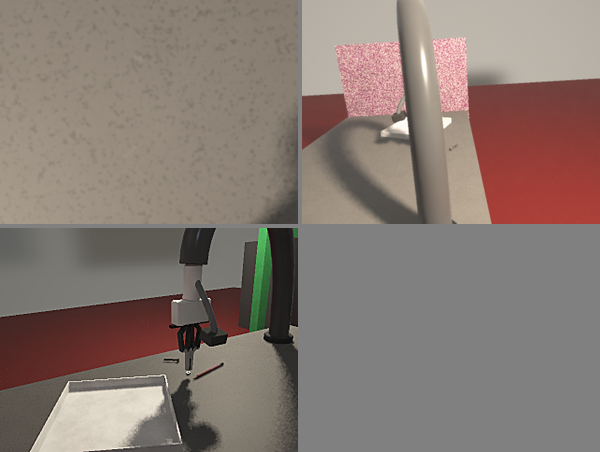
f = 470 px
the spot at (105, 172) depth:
11.8 cm
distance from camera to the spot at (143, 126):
11.7 cm
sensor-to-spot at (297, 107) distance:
11.8 cm
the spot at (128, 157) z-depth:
11.8 cm
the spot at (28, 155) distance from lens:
11.6 cm
